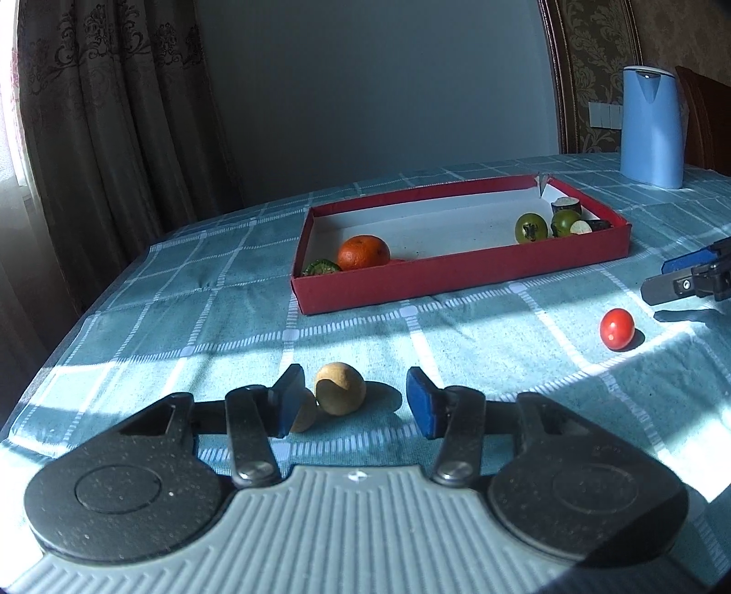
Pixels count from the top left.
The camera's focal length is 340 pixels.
Q: Let me know the depth of the tablecloth located at (480, 334). Answer in m.
A: 0.213 m
Q: Which sits in front relative to the camera, point (442, 94) or point (409, 295)?
A: point (409, 295)
Q: how much deeper in the frame is point (89, 165) than point (439, 530)
Answer in m.
A: 0.559 m
